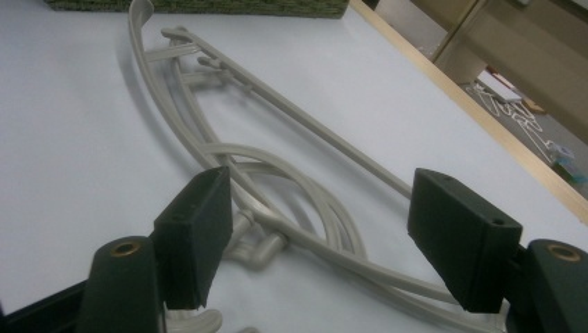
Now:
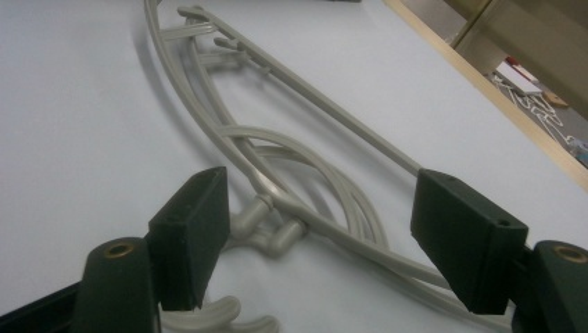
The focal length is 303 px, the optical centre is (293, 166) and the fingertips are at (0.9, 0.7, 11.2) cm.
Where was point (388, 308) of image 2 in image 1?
[368, 316]
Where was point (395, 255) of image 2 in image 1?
[374, 266]
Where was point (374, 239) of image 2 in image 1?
[353, 250]
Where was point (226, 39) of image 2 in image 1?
[209, 59]
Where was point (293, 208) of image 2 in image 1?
[273, 222]
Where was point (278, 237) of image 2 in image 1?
[259, 251]
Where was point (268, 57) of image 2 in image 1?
[250, 76]
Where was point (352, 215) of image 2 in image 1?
[331, 227]
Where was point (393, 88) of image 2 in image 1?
[371, 102]
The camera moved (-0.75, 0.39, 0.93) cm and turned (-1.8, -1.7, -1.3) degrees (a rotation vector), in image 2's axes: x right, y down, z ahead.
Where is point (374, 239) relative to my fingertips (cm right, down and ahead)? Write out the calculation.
In image 1: (353, 250)
Lens distortion: small
Corrected for the turn = (353, 250) rotated by (1.8, 1.7, 1.3) degrees = (360, 242)
Parallax in x = 360 - 374 = -14 px
Pixels from centre = 360 - 293 = 67 px
Depth = (focal length × move right - pixels from centre × move ahead) / parallax = (303 × (-0.75) - 67 × 0.93) / (-14) = (-227.25 - 62.31) / (-14) = -289.56 / (-14) = 20.7 cm
Right of the camera = (x - centre x) × depth / focal length = (374 - 293) × 20.7 / 303 = 5.5 cm
Down from the camera = (y - centre y) × depth / focal length = (239 - 166) × 20.7 / 303 = 5.0 cm
From the fingertips = (right, down, depth) - fingertips = (5.5, 5.0, 20.7) - (0.9, 0.7, 11.2) = (4.6, 4.3, 9.5) cm
Between the fingers? no
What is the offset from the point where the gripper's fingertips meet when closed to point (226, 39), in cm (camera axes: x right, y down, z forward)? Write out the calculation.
In image 1: (209, 59)
Lens distortion: small
Corrected for the turn = (209, 59) rotated by (1.8, 1.7, 1.3) degrees = (220, 47)
Parallax in y = 47 - 39 = 8 px, too small to triangulate
Depth by eye ≈ 29.3 cm
Right of the camera = (x - centre x) × depth / focal length = (226 - 293) × 29.3 / 303 = -6.5 cm
Down from the camera = (y - centre y) × depth / focal length = (39 - 166) × 29.3 / 303 = -12.3 cm
From the fingertips = (right, down, depth) - fingertips = (-6.5, -12.3, 29.3) - (0.9, 0.7, 11.2) = (-7.4, -13.0, 18.1) cm
Between the fingers? no
